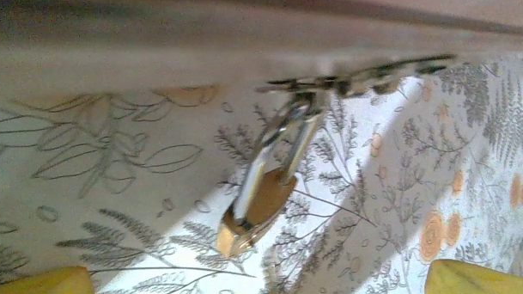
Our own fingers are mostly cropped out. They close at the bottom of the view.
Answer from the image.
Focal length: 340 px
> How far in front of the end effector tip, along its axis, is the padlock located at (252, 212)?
0.016 metres.
